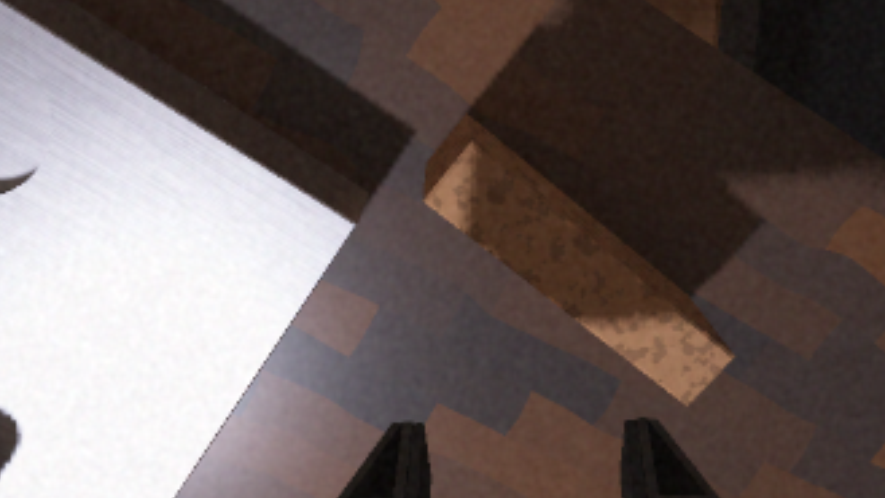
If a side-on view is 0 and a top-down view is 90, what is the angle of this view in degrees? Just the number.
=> 73
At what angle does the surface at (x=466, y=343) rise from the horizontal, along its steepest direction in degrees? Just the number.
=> 0
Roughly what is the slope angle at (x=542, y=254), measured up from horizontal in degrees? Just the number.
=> 0
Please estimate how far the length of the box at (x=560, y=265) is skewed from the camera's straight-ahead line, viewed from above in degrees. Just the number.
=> 51
